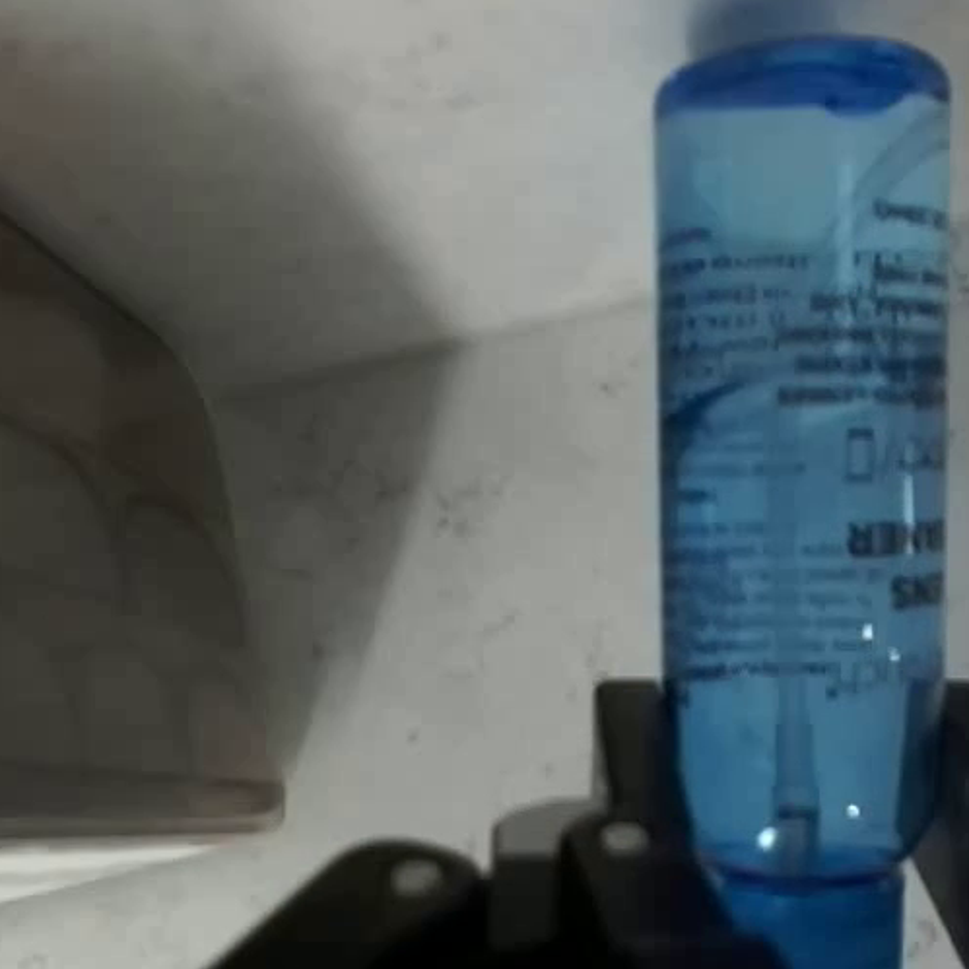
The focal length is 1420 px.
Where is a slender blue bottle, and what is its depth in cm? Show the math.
Location: (802, 404)
Endpoints: (661, 556), (946, 556)
Apparent size = 946 − 661 = 285 px
Physical size ≈ 3.0 cm
Distance = focal length × physical size / apparent size = 1420 × 3.0 / 285 = 14.9 cm
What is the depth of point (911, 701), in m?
0.151
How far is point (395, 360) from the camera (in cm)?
24.2
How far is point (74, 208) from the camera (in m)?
0.174
